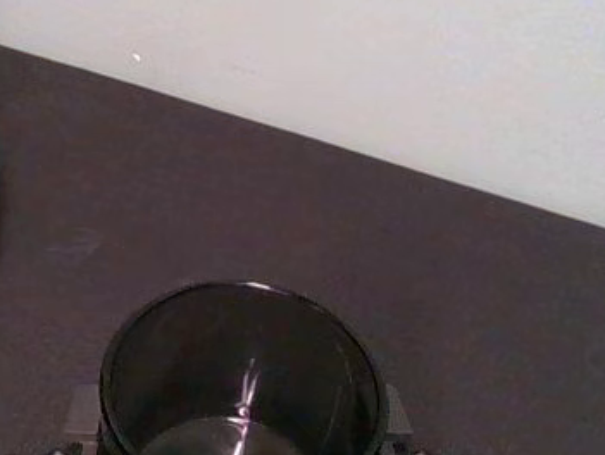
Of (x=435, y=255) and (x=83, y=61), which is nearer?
(x=435, y=255)

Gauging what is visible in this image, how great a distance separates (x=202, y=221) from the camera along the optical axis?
0.299 meters

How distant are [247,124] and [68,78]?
0.376ft

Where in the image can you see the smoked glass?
(242,374)

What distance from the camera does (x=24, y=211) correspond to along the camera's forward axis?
0.285 m

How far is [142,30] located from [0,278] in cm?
18.7

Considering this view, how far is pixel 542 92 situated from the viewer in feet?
1.069

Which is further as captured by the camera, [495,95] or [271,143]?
[271,143]

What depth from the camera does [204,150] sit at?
346 mm

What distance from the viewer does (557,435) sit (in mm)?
239

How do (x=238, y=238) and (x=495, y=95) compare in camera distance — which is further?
(x=495, y=95)

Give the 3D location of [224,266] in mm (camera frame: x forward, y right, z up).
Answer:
(277, -32, -16)

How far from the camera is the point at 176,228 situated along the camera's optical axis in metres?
0.292

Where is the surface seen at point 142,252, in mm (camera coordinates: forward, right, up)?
(276, -66, -10)

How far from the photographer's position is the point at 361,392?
178mm

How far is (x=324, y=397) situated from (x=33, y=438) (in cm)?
9.1

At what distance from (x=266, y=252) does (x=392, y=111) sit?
0.114 m

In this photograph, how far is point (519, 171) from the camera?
34.9cm
